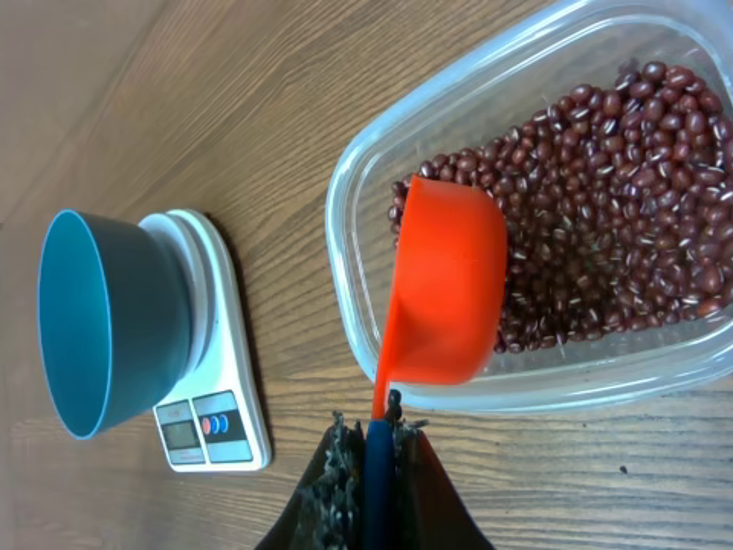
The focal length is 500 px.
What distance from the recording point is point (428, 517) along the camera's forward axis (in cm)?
6.1

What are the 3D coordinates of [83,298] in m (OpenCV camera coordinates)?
(-0.246, 0.021, 0.443)

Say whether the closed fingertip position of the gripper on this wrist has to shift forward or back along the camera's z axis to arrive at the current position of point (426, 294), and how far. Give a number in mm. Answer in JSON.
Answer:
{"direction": "forward", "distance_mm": 37}

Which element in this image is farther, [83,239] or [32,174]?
[32,174]

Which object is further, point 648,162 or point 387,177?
point 387,177

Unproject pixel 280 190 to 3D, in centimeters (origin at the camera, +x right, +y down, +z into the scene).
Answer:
(-6.2, -6.2, 36.3)

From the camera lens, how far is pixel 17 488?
940 millimetres

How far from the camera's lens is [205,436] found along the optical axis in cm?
41.2

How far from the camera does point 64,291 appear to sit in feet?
1.425

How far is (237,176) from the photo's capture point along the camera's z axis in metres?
0.403

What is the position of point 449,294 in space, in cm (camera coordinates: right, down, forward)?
(2.3, 0.5, 13.3)

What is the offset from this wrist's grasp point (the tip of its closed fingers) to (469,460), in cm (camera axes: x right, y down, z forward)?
(4.9, 6.2, 16.1)

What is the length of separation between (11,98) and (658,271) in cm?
71.3

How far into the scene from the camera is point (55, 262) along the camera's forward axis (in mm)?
421

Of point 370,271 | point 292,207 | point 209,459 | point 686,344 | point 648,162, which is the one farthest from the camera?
point 209,459

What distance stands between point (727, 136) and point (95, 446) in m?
0.725

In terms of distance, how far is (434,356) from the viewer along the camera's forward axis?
134 millimetres

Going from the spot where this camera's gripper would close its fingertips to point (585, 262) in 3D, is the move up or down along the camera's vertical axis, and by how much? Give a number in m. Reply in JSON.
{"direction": "up", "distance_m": 0.040}

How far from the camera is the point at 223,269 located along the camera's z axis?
386 mm

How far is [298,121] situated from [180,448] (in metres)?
0.301

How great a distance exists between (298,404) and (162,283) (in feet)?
0.417

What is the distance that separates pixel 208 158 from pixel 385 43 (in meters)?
0.208

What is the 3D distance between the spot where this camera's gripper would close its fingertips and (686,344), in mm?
91

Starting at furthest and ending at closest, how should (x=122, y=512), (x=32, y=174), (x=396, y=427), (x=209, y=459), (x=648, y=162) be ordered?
(x=32, y=174) > (x=122, y=512) > (x=209, y=459) > (x=648, y=162) > (x=396, y=427)

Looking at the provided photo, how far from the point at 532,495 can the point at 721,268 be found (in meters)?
0.139

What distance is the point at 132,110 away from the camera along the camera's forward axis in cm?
54.4

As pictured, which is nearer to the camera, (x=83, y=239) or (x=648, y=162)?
(x=648, y=162)
